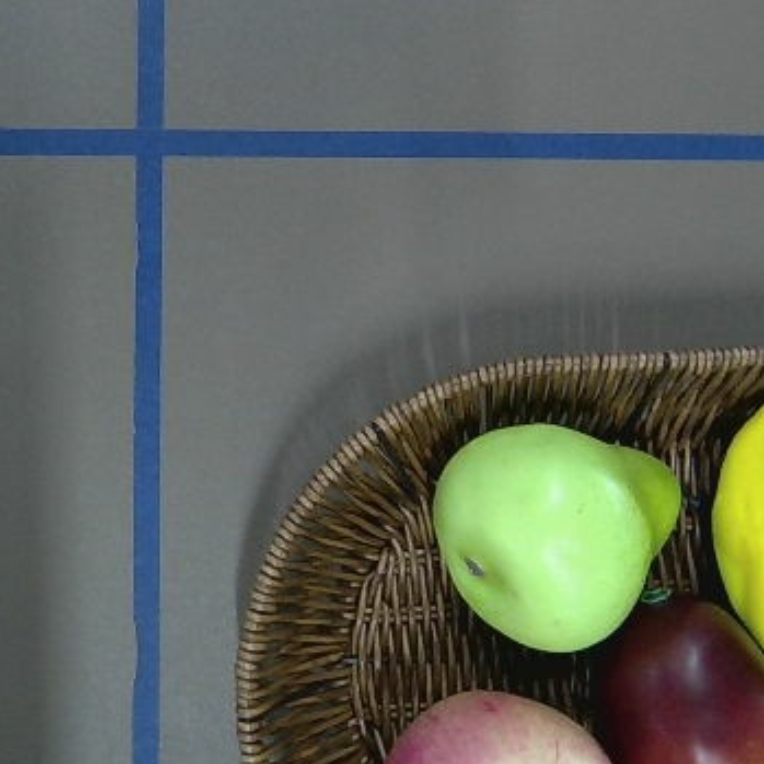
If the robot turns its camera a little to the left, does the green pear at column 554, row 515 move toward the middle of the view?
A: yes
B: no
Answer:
B
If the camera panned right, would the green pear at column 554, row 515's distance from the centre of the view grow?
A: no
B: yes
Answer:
A
